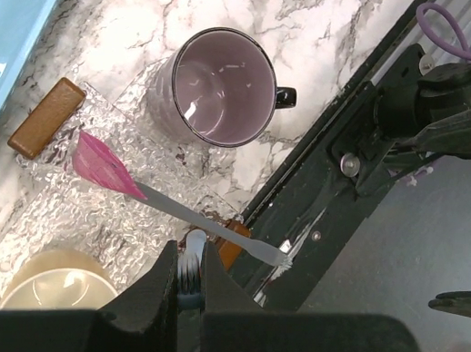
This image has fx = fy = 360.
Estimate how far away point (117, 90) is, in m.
0.325
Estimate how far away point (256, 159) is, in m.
0.391
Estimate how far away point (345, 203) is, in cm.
44.5
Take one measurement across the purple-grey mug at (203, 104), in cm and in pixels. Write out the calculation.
True size ≈ 10.0 cm
Edges: (169, 133), (264, 53)
Size in pixels = √((264 - 169)² + (133 - 53)²) = 124 px
